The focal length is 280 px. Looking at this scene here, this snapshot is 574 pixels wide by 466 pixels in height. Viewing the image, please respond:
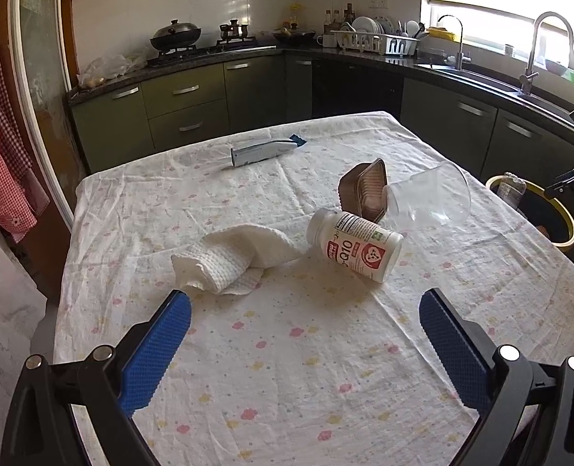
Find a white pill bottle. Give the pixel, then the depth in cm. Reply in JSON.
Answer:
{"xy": [357, 245], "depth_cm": 23.0}

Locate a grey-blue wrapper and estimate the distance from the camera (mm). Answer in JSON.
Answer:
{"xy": [263, 151], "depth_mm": 422}

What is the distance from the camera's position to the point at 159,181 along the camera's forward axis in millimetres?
394

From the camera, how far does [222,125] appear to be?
1519 millimetres

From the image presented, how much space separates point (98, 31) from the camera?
1.133 m

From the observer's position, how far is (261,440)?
149 mm

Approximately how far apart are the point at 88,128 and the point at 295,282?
4.754 ft

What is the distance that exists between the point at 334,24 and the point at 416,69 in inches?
37.57

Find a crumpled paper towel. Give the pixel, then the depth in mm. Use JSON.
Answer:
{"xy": [236, 258], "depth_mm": 244}

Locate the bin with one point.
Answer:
(565, 219)

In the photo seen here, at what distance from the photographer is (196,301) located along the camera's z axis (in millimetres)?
239

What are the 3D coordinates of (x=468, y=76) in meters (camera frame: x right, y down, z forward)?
(0.814, -0.698, 0.924)

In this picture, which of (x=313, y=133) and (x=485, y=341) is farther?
(x=313, y=133)

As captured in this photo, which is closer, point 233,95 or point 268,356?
point 268,356

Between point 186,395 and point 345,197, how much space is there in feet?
0.759

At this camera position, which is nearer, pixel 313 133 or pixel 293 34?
pixel 313 133

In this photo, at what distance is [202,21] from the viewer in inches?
57.51

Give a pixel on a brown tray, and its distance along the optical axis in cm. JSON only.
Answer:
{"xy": [364, 187], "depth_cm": 27.6}

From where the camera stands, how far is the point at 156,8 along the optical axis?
4.092 ft

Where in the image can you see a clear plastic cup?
[430, 201]

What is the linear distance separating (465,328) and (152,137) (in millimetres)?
1579

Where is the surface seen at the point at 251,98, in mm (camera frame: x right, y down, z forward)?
(-214, -789, 1513)

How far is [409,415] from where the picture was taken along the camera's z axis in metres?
0.153
